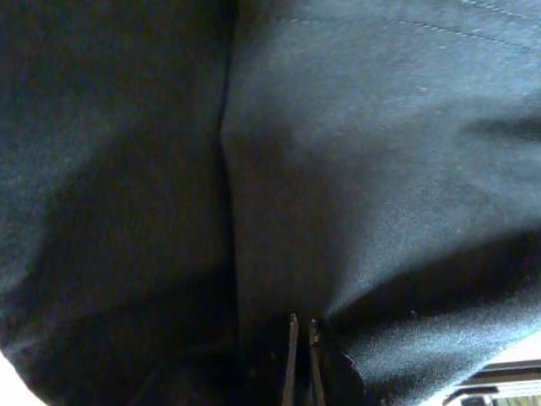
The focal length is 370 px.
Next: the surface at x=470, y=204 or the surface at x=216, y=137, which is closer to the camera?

That's the surface at x=216, y=137.

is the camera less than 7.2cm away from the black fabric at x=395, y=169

No

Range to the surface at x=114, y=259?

11.1cm.

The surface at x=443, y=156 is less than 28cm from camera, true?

Yes

